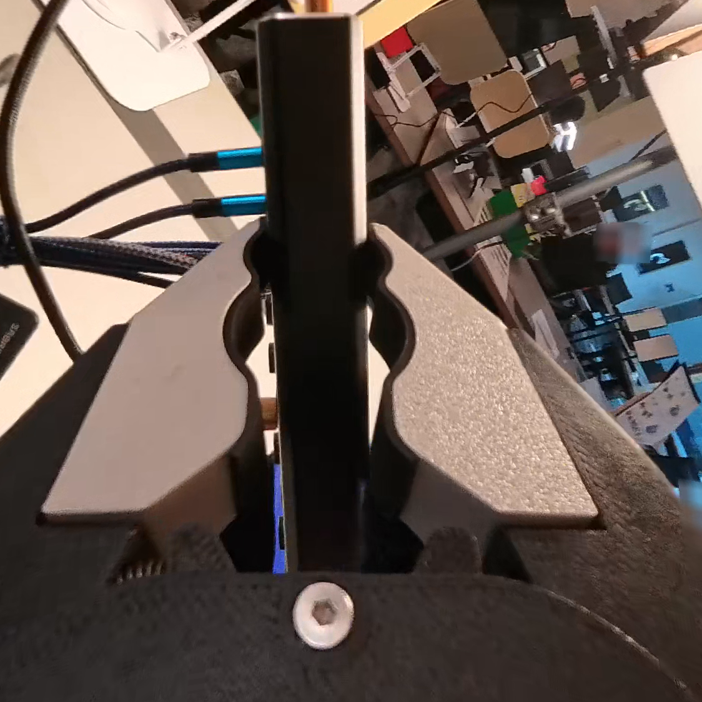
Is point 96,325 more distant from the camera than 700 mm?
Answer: No.
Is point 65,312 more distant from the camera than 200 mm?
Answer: Yes.
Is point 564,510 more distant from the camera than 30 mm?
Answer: Yes.
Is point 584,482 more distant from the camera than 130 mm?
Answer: No.
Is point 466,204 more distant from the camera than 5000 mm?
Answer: No.
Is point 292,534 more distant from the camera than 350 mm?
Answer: No.
